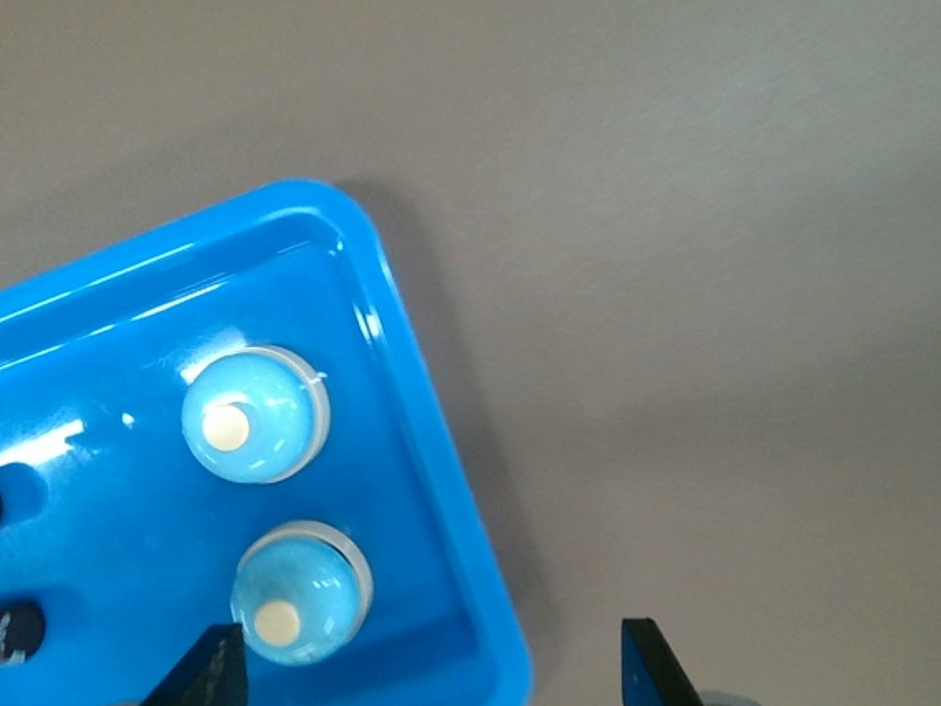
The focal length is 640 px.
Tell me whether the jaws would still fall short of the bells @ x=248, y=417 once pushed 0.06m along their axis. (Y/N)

Y

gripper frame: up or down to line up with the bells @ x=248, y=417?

up

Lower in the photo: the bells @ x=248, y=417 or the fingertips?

the fingertips

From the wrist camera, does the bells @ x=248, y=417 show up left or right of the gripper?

left

